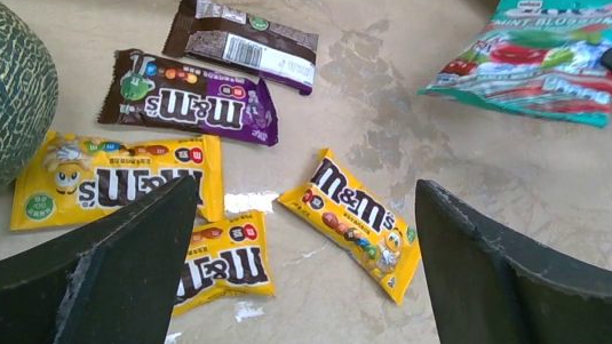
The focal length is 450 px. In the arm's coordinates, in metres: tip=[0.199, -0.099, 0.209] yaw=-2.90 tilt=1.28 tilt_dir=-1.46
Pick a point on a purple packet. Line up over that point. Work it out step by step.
Purple packet: pixel (157, 93)
Spot straight below the gripper: (201, 249)
Offset right in the picture ≈ -0.042 m
Offset up in the picture ≈ 0.108 m
Picture right, in the arm's axes = (cos(yaw), sin(yaw)) = (cos(-2.90), sin(-2.90)) = (-0.971, -0.239)
Picture up, in the arm's axes = (-sin(yaw), cos(yaw)) = (0.239, -0.971)
Move = offset right × picture right + offset up × picture up = -0.042 × (-0.971, -0.239) + 0.108 × (0.239, -0.971) = (0.067, -0.095) m
Goal = tip + move = (0.199, -0.099) + (0.067, -0.095) = (0.266, -0.194) m
Distance to move = √(0.067² + (-0.095)²) = 0.116 m
Lined up before moving (within 0.02 m)? 0.116 ≥ 0.02, so no
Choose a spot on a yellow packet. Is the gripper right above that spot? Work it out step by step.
Yellow packet: pixel (78, 178)
Spot straight below the gripper: (201, 249)
Offset right in the picture ≈ -0.080 m
Offset up in the picture ≈ 0.038 m
Picture right, in the arm's axes = (cos(yaw), sin(yaw)) = (cos(-2.90), sin(-2.90)) = (-0.971, -0.239)
Picture up, in the arm's axes = (-sin(yaw), cos(yaw)) = (0.239, -0.971)
Move = offset right × picture right + offset up × picture up = -0.080 × (-0.971, -0.239) + 0.038 × (0.239, -0.971) = (0.087, -0.018) m
Goal = tip + move = (0.199, -0.099) + (0.087, -0.018) = (0.286, -0.117) m
Distance to move = √(0.087² + (-0.018)²) = 0.089 m
Lined up (within 0.02 m)? 0.089 ≥ 0.02, so no
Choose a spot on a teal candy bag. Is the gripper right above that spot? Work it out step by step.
Teal candy bag: pixel (533, 62)
Spot straight below the gripper: (201, 249)
Offset right in the picture ≈ 0.217 m
Offset up in the picture ≈ 0.140 m
Picture right, in the arm's axes = (cos(yaw), sin(yaw)) = (cos(-2.90), sin(-2.90)) = (-0.971, -0.239)
Picture up, in the arm's axes = (-sin(yaw), cos(yaw)) = (0.239, -0.971)
Move = offset right × picture right + offset up × picture up = 0.217 × (-0.971, -0.239) + 0.140 × (0.239, -0.971) = (-0.177, -0.188) m
Goal = tip + move = (0.199, -0.099) + (-0.177, -0.188) = (0.022, -0.287) m
Distance to move = √((-0.177)² + (-0.188)²) = 0.258 m
Lined up (within 0.02 m)? 0.258 ≥ 0.02, so no
